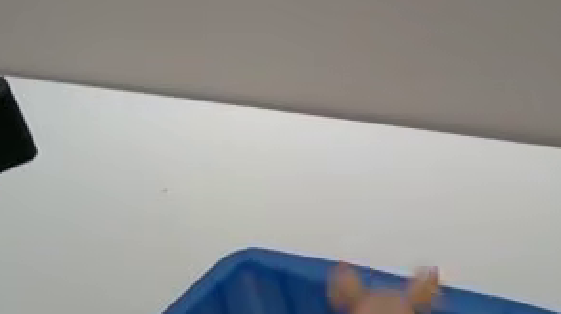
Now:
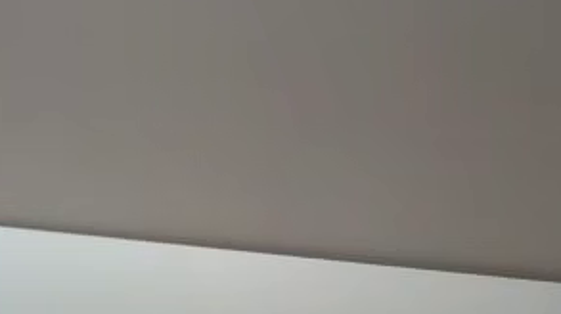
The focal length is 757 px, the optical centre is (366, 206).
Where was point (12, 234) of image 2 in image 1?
[228, 110]
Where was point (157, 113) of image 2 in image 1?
out of view
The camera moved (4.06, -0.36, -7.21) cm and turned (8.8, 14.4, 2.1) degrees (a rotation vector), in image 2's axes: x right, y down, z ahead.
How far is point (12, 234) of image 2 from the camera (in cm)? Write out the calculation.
In image 1: (228, 110)
Lens distortion: small
With the camera's turn undone = (228, 110) rotated by (-8.8, -14.4, -2.1) degrees = (17, 233)
Disparity in x = 17 - 12 = 5 px, too small to triangulate
Estimated depth: about 66.8 cm
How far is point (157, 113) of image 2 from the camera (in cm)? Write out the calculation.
In image 1: out of view, so can't triangulate
Estimated depth: about 60.4 cm
